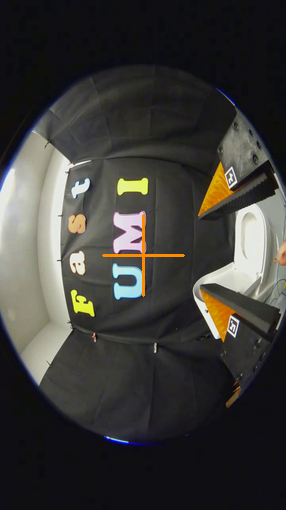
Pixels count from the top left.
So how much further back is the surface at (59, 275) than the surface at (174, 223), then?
12.3 inches.
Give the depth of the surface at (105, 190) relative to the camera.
41.3 inches.
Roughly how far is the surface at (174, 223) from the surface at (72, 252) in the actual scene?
47.3 inches.
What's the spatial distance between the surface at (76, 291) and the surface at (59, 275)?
16.7 inches.
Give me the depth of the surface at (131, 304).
41.5 inches.
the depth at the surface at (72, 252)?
46.0 inches.
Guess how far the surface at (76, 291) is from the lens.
47.7 inches.
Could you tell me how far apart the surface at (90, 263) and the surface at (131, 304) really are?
22.8 inches.
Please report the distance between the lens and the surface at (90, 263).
44.4 inches.
